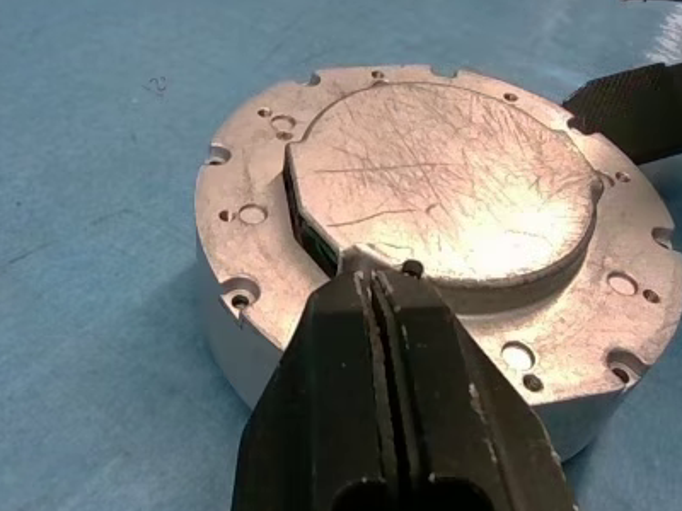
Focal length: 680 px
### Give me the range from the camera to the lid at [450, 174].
12.5 cm

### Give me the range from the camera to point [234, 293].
10.8 cm

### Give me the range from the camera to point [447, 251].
11.3 cm

